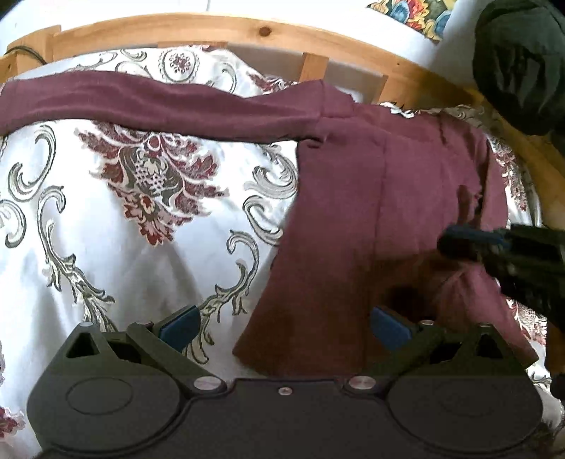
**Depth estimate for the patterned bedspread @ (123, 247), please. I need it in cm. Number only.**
17.5

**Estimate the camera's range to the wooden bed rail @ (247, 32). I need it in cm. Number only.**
32.6

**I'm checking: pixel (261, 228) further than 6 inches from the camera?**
Yes.

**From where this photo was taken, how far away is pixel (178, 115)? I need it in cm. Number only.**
26.0

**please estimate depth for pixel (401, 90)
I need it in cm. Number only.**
46.8

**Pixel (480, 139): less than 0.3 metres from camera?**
No.

